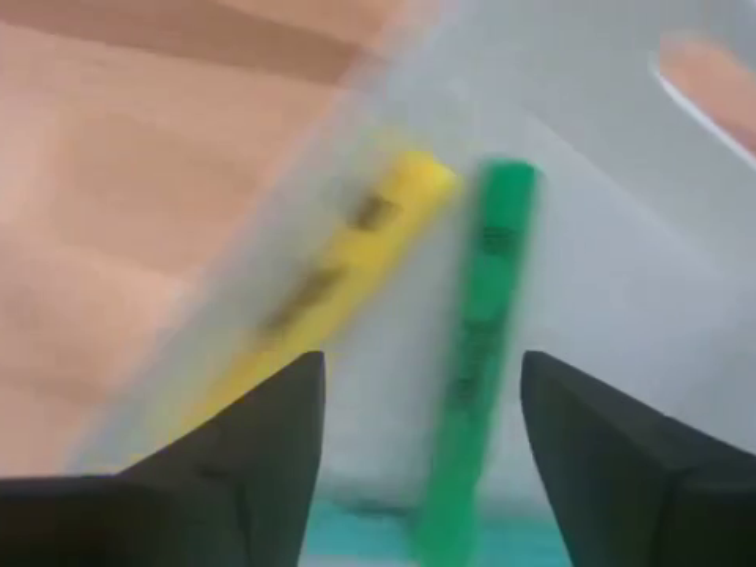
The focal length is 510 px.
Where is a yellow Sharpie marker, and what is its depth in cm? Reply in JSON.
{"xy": [359, 257], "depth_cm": 16.7}
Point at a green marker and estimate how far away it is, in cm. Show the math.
Pixel: (448, 514)
Edge pixels: (451, 360), (499, 369)
Span in the image = sqrt((499 - 451)^2 + (369 - 360)^2) = 49 px
True span ≈ 1.6 cm
Depth = focal length * true span / span in the image = 510 * 1.6 / 49 = 16.7 cm
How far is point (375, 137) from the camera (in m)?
0.18
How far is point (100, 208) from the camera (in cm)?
17.8
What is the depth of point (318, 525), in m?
0.18
